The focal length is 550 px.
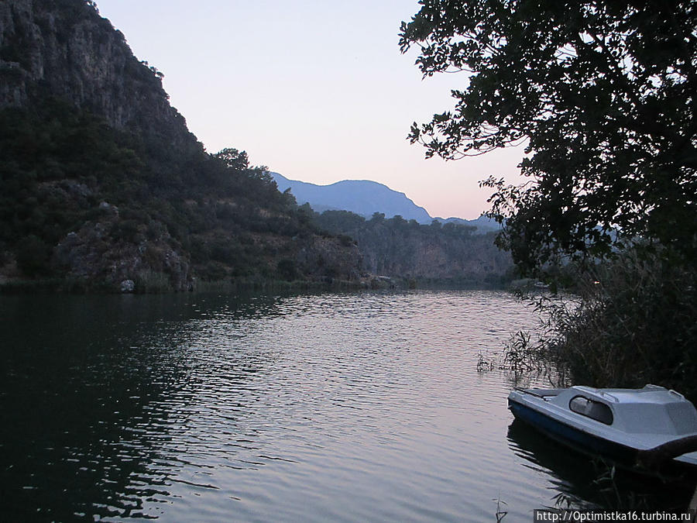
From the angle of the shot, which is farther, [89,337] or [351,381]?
[89,337]

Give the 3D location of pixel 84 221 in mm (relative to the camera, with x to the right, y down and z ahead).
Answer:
(-33746, -5040, 70812)

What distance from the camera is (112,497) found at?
10508 millimetres

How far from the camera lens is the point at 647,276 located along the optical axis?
54.5 ft

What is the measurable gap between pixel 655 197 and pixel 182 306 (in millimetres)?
47164

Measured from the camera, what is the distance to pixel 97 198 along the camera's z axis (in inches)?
3039

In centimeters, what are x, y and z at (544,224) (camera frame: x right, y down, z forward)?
(428, -81, 1213)

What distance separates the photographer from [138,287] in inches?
2598

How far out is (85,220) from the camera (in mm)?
71250

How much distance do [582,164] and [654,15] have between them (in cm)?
273

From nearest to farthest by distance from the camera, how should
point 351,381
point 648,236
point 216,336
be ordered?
point 648,236 → point 351,381 → point 216,336

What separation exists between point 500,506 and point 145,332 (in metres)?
27.0

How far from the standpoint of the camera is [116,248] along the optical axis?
68.5 m

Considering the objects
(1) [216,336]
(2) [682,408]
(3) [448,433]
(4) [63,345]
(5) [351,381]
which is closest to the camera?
(2) [682,408]

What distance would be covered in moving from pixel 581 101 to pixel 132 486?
11.4m

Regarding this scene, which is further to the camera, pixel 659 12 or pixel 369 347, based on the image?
pixel 369 347

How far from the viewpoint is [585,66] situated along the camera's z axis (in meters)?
10.8

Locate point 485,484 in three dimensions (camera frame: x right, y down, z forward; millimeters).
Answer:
(2879, 4672, 11625)

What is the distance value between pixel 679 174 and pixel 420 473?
7862 millimetres

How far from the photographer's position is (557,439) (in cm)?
1413

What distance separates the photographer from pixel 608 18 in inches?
431

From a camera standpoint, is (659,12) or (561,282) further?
(561,282)

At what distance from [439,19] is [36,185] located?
7457 centimetres
